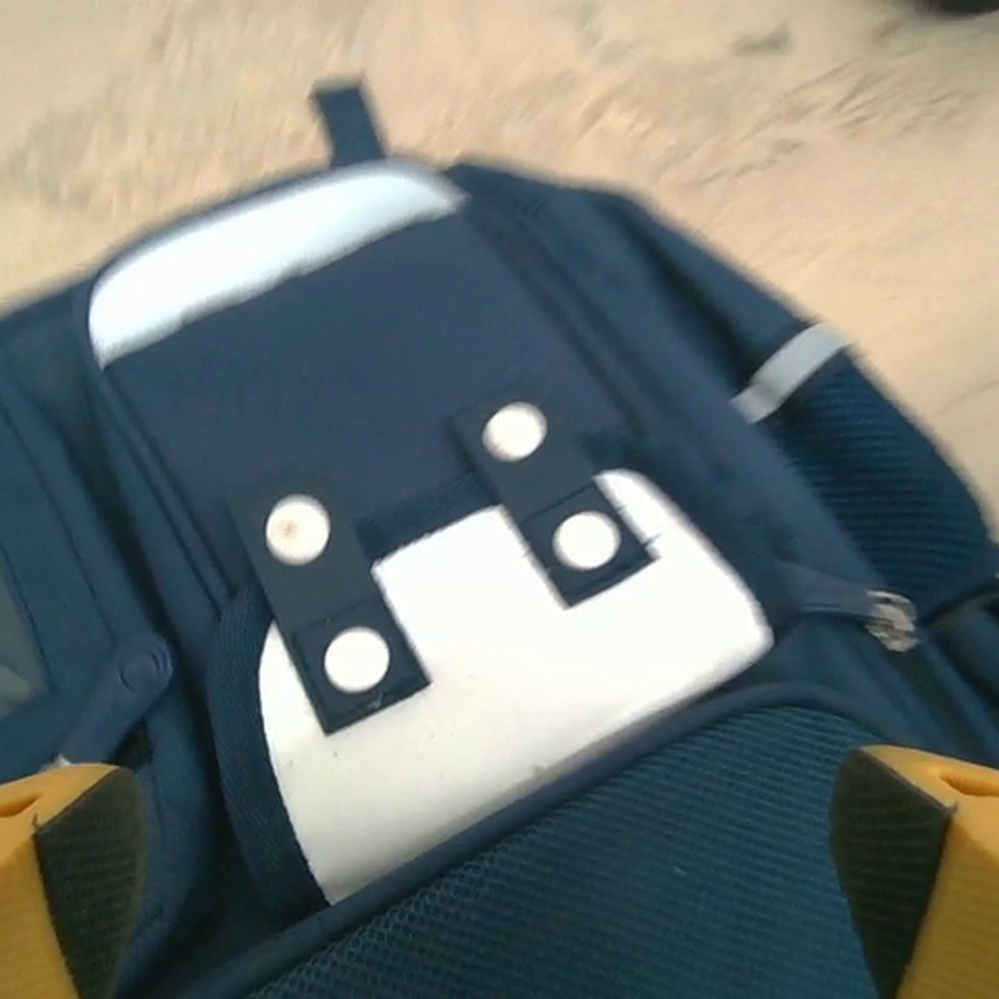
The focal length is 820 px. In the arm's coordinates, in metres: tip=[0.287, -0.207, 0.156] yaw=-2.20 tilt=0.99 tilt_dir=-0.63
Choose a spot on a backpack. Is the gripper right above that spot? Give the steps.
Backpack: pixel (483, 562)
Spot straight below the gripper: (486, 871)
Offset right in the picture ~ -0.001 m
Offset up in the picture ~ 0.070 m
Picture right, in the arm's axes = (cos(yaw), sin(yaw)) = (cos(-2.20), sin(-2.20)) = (-0.589, -0.808)
Picture up, in the arm's axes = (-sin(yaw), cos(yaw)) = (0.808, -0.589)
Move = offset right * picture right + offset up * picture up = -0.001 * (-0.589, -0.808) + 0.070 * (0.808, -0.589) = (0.057, -0.040) m
Target = tip + move = (0.287, -0.207) + (0.057, -0.040) = (0.344, -0.247) m
Distance to move = sqrt(0.057**2 + (-0.040)**2) = 0.070 m
Lined up (within 0.02 m)? 0.070 >= 0.02, so no
